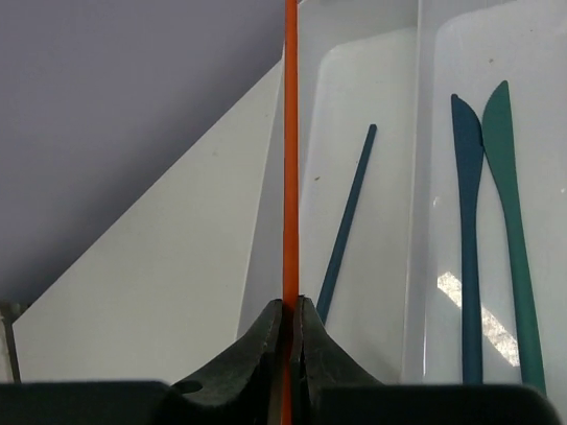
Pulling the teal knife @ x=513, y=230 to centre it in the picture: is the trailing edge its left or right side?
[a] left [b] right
[b] right

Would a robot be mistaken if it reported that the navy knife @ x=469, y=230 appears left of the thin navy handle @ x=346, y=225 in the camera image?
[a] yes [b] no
[a] yes

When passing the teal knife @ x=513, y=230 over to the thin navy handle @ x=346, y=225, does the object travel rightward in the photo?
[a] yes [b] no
[b] no

